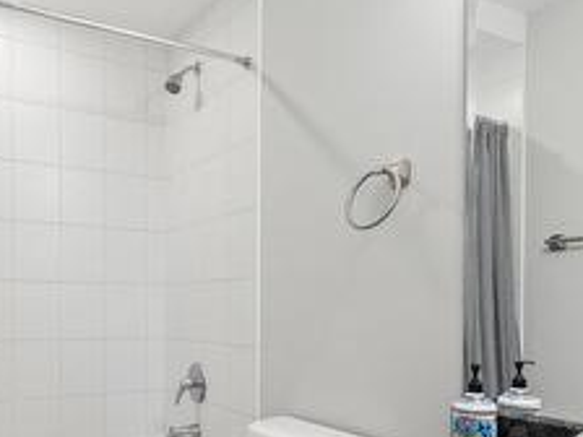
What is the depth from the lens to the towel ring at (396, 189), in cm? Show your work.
Opposite edges: (402, 158), (354, 230)
Real size across the view ≈ 22.3 cm
Size in pixels = √((402 − 354)² + (230 − 158)²) = 87 px
Focal length ≈ 560 px
Distance = focal length × real size ÷ size in pixels = 560 × 22.3 ÷ 87 = 143.5 cm
